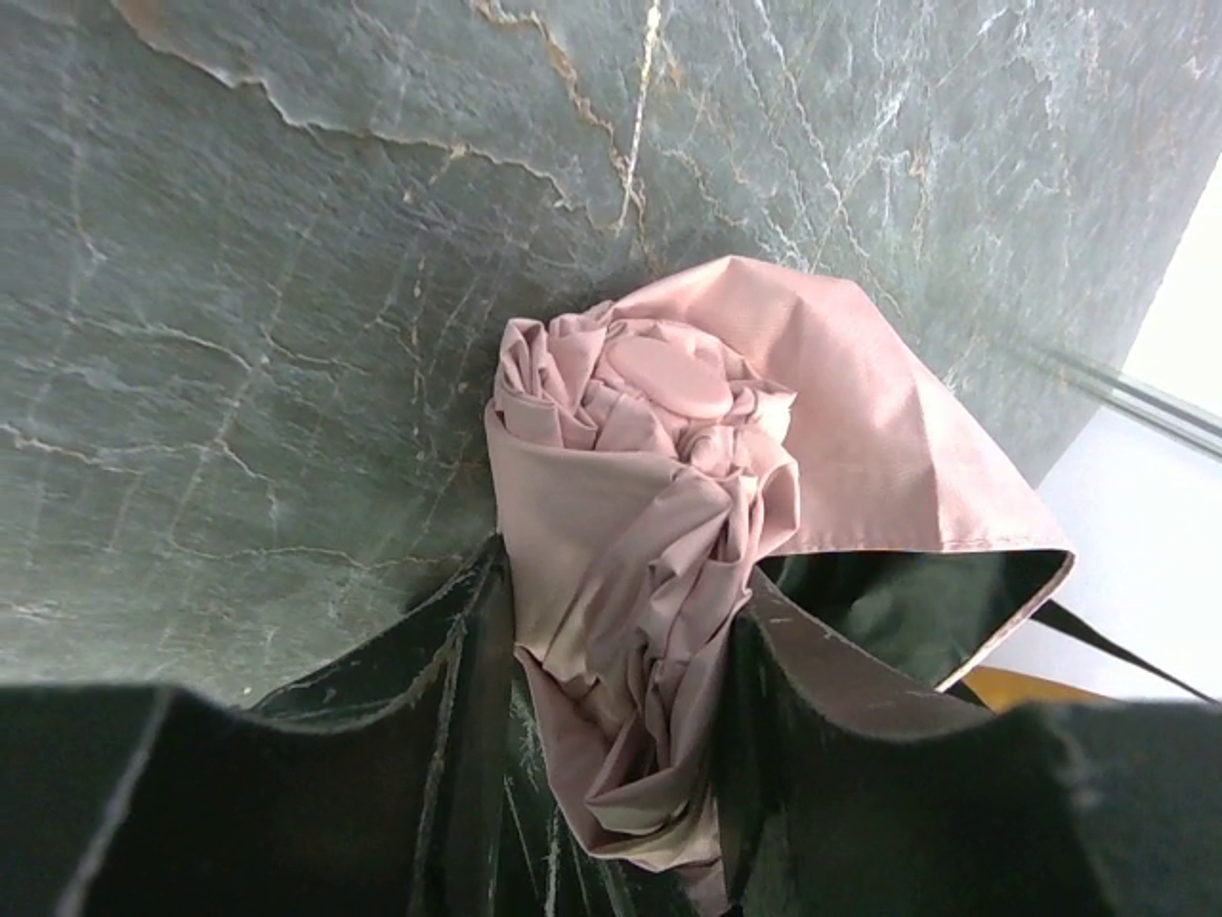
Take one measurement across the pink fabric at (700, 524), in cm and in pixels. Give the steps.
Physical span ≈ 9.3 cm
Edges: (533, 700), (888, 328)
Apparent span = √((888 - 533)² + (700 - 328)²) = 514 px
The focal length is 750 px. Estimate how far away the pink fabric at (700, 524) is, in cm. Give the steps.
Distance from the camera = focal length · physical span / apparent span = 750 · 9.3 / 514 = 13.6 cm
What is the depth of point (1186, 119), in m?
0.379
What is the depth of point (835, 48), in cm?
15.4
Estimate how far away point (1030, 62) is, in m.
0.220
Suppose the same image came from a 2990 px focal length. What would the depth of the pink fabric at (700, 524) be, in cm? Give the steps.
Distance from the camera = focal length · physical span / apparent span = 2990 · 9.3 / 514 = 54.1 cm
